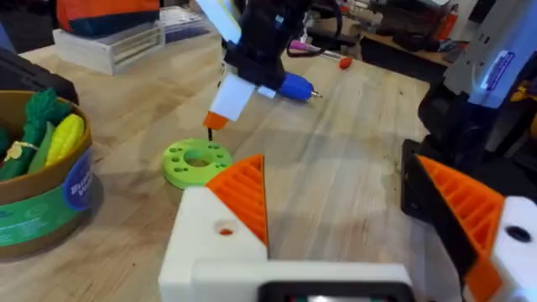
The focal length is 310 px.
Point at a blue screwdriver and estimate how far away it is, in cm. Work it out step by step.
Position in the image: (294, 86)
Edges: (297, 100), (306, 80)
Span in pixels = √((306 − 297)² + (100 − 80)²) = 22 px
Actual span ≈ 4.2 cm
Depth = focal length × actual span ÷ span in pixels = 310 × 4.2 ÷ 22 = 59.2 cm
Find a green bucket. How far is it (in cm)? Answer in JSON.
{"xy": [42, 210], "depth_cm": 24.6}
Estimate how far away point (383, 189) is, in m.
0.45
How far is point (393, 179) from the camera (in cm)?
47.3
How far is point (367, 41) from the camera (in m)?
1.68
